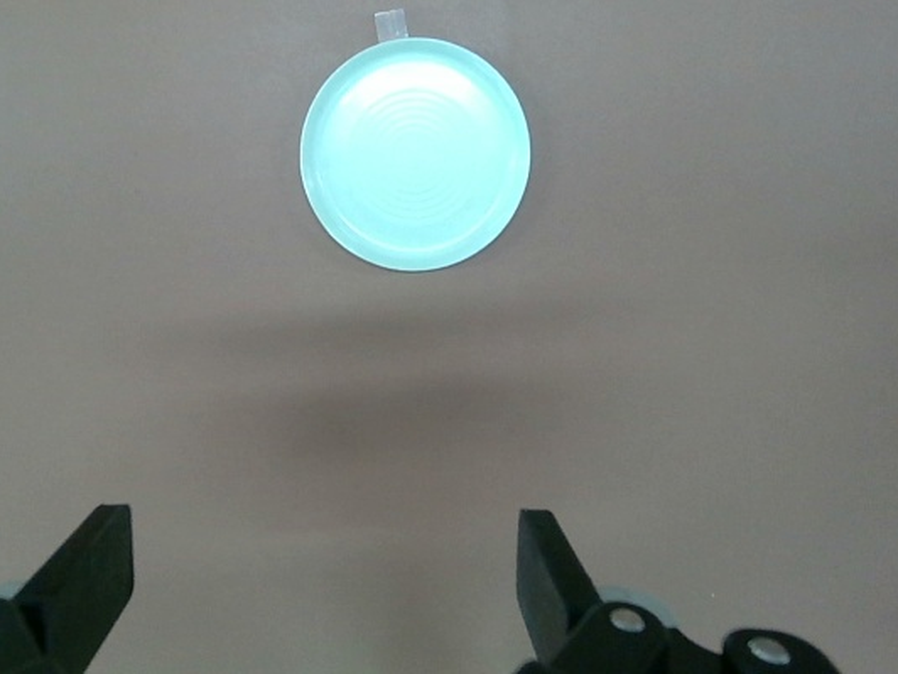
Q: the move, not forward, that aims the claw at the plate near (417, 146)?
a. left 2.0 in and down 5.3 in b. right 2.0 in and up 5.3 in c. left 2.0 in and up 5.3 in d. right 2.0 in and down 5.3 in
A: b
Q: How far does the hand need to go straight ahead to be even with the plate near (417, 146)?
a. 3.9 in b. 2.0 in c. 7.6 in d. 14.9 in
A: d
